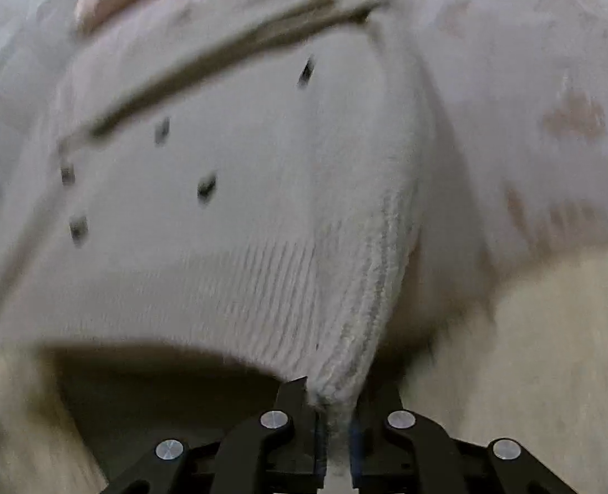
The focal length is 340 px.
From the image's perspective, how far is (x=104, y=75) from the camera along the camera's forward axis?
0.505 metres

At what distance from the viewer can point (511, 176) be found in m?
0.174

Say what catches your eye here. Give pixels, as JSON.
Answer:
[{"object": "sweater", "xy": [228, 172]}]

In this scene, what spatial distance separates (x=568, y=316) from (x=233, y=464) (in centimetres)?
17.0

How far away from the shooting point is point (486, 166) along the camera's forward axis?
0.183m

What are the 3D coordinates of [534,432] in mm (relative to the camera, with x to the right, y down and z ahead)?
(112, 91, 122)

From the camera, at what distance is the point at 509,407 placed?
13.3 cm

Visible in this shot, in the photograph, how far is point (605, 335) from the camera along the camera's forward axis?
0.404 feet

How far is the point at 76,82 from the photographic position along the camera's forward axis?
0.575 meters

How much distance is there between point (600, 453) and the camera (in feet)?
0.330

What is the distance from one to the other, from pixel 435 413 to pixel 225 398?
0.129 meters

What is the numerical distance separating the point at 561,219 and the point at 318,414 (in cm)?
17.1

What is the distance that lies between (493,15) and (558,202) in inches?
8.37

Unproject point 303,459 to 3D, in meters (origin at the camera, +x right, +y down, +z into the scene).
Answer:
(-0.001, 0.048, 0.067)

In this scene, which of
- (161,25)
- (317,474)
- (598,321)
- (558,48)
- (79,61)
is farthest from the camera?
(79,61)

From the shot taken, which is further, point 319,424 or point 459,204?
point 459,204

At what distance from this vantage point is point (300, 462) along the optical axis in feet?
0.218

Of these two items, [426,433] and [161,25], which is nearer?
[426,433]
